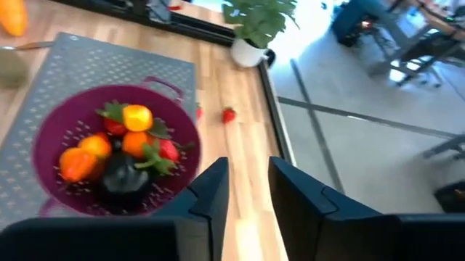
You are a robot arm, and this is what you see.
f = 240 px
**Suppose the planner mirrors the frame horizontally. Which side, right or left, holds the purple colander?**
right

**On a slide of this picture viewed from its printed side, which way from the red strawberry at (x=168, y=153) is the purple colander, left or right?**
left

